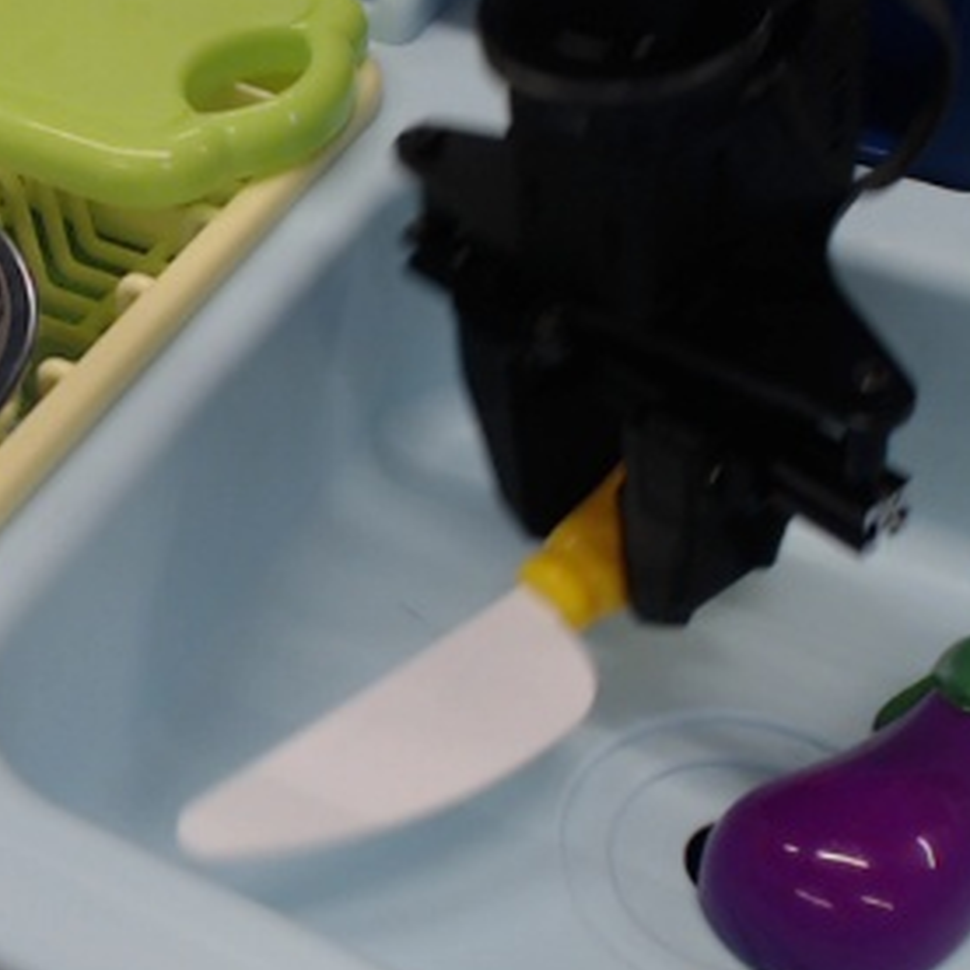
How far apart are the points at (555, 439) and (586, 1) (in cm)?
9.9
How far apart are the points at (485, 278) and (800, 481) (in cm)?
6.5
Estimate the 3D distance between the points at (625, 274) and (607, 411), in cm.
6.4
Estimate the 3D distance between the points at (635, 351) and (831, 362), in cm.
4.1
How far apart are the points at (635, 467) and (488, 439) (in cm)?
4.2
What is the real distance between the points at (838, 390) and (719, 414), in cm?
2.4
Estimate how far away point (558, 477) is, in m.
0.375
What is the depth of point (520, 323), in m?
0.348
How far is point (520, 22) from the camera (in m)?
0.296
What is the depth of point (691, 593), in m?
0.345
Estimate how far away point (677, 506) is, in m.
0.328
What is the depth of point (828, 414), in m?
0.298
